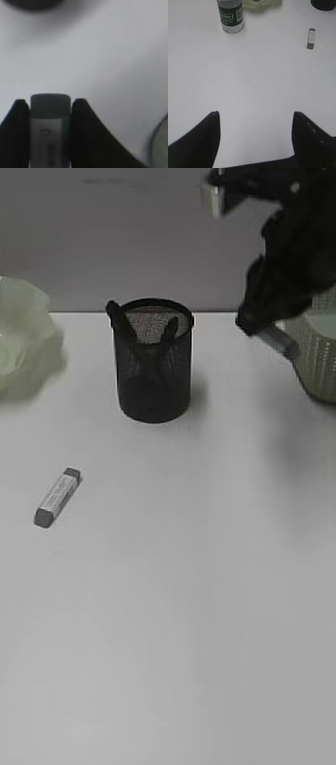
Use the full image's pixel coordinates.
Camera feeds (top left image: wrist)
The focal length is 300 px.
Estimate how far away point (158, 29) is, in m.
0.237
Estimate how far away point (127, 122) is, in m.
0.238
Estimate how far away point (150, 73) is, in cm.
23.8
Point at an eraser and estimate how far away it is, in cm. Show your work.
Position in the image: (50, 153)
Opposite edges: (30, 156), (68, 156)
Span in the image = 68 - 30 = 38 px
Real span ≈ 1.4 cm
Distance from the camera = focal length · real span / span in the image = 300 · 1.4 / 38 = 11.1 cm
